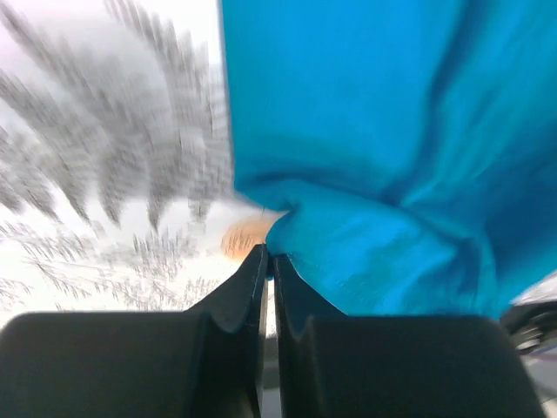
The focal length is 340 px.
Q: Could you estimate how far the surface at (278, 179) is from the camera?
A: 16.0 centimetres
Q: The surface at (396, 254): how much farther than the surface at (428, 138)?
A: 3.6 centimetres
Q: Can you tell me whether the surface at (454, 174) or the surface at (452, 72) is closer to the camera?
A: the surface at (452, 72)
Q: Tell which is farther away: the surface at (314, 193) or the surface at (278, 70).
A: the surface at (314, 193)
